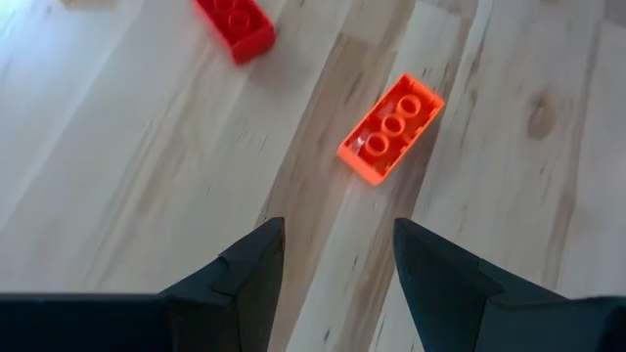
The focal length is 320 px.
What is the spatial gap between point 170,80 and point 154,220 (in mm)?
91

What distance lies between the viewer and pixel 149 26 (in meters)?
0.21

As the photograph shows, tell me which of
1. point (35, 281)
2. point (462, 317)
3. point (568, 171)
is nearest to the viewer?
point (462, 317)

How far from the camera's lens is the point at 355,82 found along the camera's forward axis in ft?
0.70

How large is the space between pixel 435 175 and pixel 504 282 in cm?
14.5

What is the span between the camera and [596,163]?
21.1 centimetres

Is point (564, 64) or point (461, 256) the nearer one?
point (461, 256)

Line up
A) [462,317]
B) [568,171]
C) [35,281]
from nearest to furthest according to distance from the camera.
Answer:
[462,317] → [35,281] → [568,171]

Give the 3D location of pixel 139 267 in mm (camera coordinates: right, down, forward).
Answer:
(-101, 51, 181)

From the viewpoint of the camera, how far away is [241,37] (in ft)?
0.65

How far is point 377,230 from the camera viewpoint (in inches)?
7.61

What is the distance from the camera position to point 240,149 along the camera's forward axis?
199 millimetres

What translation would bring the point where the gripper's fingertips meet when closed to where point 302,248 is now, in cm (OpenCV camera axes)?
(-1.8, 2.3, 7.9)

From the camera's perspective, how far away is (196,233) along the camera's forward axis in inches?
7.35

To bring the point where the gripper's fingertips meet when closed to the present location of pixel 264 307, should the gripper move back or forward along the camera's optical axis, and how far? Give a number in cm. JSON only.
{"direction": "back", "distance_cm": 3.3}

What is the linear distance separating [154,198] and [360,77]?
0.15 m

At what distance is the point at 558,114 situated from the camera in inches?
8.55

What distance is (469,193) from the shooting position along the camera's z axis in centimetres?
20.2

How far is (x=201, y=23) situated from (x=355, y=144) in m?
0.14

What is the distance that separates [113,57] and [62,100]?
42 mm

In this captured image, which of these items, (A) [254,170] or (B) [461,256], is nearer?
(B) [461,256]

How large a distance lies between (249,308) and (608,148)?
0.871 ft

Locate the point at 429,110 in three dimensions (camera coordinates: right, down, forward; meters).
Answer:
(0.070, -0.042, 0.192)

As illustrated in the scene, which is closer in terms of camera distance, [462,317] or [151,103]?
[462,317]

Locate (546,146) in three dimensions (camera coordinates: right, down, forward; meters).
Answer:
(0.156, -0.022, 0.212)

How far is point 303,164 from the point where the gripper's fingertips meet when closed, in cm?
9.6

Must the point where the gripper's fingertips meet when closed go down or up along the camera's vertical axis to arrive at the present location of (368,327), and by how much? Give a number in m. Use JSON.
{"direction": "down", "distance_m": 0.066}
